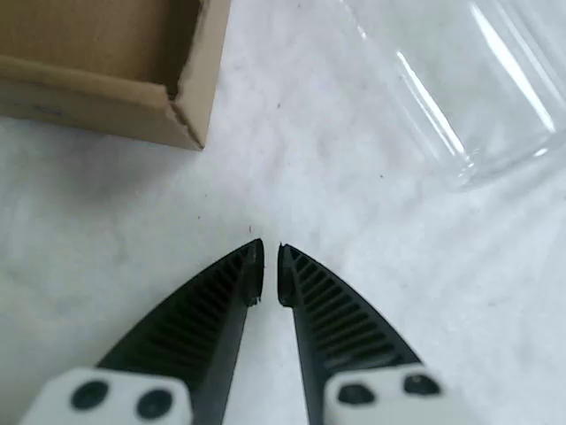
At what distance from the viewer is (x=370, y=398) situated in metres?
0.076

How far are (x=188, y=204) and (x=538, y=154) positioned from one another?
0.166 metres

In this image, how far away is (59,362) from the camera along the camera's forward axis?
16.6 centimetres

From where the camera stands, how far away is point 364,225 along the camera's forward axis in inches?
7.18

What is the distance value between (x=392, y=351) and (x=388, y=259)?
0.095 m

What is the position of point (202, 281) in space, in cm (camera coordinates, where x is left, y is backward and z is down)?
(2.6, -11.6, 2.0)

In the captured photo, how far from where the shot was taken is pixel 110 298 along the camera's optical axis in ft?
0.555

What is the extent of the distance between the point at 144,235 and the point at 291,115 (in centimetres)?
8.4

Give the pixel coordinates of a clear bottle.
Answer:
(450, 96)

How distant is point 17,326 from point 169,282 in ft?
0.206

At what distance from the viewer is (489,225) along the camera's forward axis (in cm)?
18.9

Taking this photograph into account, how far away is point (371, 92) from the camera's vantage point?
7.32 inches

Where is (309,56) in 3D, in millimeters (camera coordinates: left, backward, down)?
(-9, -183, -72)

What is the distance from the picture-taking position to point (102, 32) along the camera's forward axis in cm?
16.7

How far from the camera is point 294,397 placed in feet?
0.572
